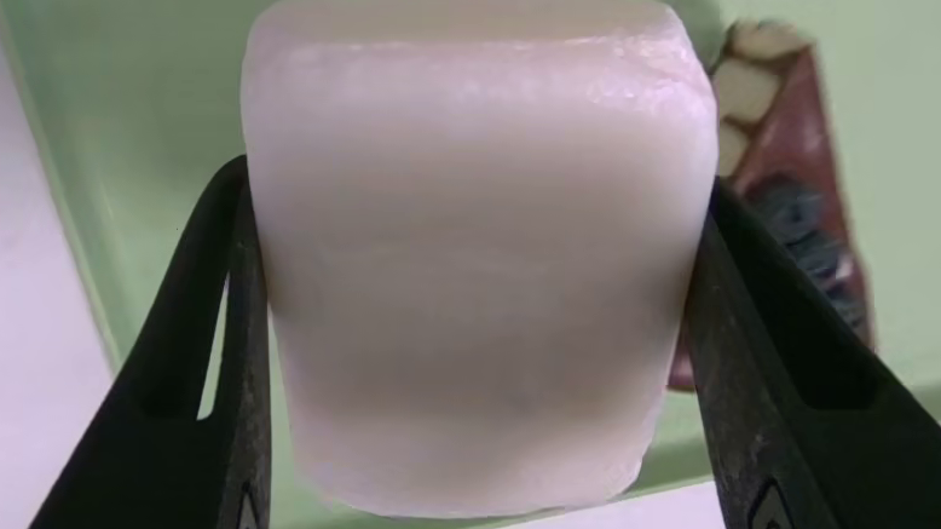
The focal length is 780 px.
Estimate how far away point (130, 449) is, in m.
0.080
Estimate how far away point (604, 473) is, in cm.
13.3
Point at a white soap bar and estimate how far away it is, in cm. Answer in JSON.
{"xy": [471, 249], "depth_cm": 11.1}
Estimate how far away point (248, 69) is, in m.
0.106
